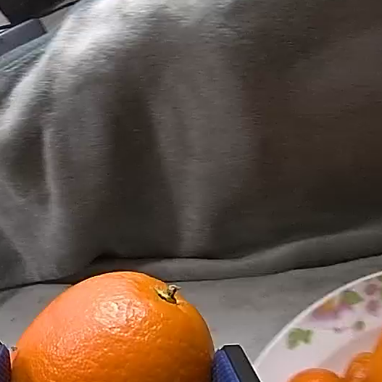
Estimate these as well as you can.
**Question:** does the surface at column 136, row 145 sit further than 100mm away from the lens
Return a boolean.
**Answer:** true

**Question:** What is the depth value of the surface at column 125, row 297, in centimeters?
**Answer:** 12.1cm

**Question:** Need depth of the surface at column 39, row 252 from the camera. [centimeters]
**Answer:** 41.8cm

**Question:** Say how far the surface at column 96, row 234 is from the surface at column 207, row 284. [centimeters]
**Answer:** 10.3cm

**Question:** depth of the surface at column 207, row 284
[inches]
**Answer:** 13.4in

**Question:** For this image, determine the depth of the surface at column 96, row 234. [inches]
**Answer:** 14.5in

